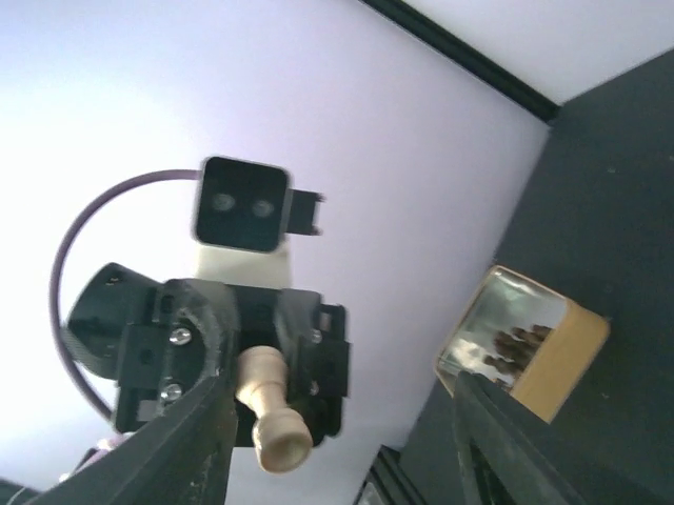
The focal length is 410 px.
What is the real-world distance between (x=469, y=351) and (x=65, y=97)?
75.5cm

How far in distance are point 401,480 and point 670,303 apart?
454 millimetres

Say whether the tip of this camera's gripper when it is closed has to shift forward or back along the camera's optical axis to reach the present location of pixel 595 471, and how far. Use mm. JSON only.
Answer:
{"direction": "back", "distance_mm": 42}

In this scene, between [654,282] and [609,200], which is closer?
[654,282]

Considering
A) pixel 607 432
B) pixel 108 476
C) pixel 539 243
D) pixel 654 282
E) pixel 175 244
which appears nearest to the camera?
pixel 108 476

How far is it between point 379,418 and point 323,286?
0.26 m

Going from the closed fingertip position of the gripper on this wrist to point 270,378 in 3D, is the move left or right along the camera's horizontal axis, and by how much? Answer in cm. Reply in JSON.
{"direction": "left", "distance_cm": 2.1}

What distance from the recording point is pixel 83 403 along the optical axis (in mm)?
659

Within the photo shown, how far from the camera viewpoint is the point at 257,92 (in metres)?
0.72

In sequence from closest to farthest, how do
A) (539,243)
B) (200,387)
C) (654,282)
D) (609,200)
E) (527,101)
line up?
1. (200,387)
2. (654,282)
3. (609,200)
4. (539,243)
5. (527,101)

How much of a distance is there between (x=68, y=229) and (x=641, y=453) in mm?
771

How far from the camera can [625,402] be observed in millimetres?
384

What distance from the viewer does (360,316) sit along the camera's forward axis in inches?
29.61

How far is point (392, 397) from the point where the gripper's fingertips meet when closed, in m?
0.71

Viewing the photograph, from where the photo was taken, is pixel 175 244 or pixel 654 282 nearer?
pixel 654 282

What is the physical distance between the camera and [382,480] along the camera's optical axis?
69.2 cm

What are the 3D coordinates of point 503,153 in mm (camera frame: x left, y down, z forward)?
(-338, -199, 810)

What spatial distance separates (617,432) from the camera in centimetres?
37.6

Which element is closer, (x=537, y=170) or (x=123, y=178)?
(x=123, y=178)

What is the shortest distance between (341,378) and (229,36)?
0.70 metres

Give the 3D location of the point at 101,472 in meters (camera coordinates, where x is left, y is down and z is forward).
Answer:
(0.031, 0.030, 0.055)

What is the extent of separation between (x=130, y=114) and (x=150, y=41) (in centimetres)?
12.9

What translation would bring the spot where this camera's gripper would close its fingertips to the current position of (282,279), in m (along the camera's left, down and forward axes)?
(0.028, -0.020, 0.113)

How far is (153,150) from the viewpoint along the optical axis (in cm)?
68.5

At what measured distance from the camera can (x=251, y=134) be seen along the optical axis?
2.356 ft

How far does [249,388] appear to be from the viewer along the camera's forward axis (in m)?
0.12

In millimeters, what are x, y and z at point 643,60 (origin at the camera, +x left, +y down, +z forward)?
(-485, -302, 636)
